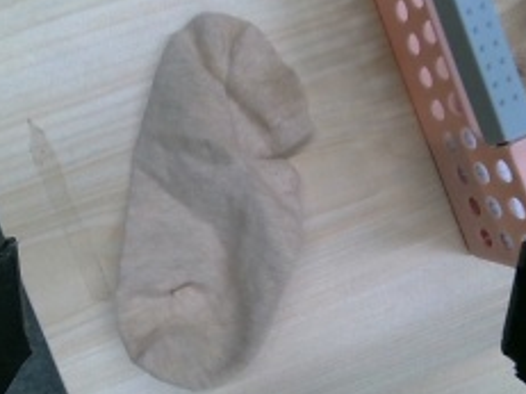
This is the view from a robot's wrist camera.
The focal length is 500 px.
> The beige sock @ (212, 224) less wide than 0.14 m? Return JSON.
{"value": true}
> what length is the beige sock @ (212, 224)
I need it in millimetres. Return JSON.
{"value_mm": 175}
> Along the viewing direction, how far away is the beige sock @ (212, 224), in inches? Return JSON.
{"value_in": 9.3}
